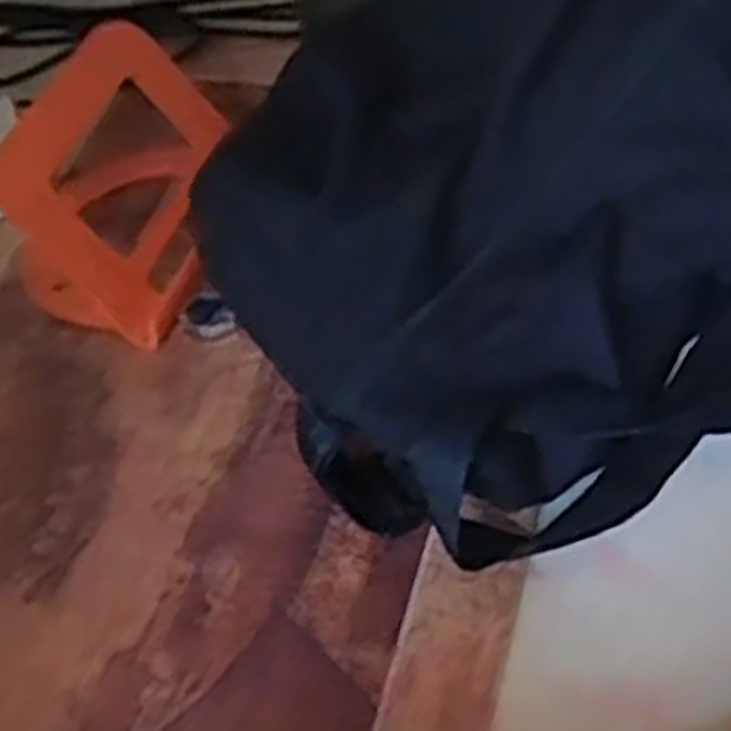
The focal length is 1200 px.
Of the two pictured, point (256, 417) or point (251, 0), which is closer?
point (256, 417)

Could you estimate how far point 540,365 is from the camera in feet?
1.59

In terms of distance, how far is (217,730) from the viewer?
1.493 feet

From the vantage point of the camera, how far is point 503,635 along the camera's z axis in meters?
0.46

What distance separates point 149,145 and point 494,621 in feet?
1.04

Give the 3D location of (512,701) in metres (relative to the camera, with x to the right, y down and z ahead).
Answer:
(0.054, 0.123, 0.438)

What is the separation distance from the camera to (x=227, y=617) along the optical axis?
48.6 centimetres

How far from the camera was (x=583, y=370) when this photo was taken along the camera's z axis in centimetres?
48.6

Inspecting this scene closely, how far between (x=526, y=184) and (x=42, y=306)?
0.832ft

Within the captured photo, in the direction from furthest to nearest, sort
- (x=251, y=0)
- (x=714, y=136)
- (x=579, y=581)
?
(x=251, y=0) → (x=714, y=136) → (x=579, y=581)

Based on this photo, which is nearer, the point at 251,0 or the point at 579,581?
the point at 579,581

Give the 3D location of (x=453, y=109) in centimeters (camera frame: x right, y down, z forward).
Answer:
(3.9, -11.2, 52.7)

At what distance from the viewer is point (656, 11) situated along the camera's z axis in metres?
0.51

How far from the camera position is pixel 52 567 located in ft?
1.70

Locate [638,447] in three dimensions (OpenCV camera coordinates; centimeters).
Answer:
(11.0, 3.3, 47.3)

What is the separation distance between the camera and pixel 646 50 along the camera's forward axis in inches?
20.16

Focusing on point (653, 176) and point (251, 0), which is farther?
point (251, 0)

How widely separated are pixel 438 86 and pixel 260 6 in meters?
0.25

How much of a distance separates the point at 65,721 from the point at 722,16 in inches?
15.38

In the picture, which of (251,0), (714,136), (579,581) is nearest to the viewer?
(579,581)

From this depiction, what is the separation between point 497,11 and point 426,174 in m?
0.08

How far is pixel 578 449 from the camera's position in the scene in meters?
0.47

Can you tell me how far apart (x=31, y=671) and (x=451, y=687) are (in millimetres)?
165
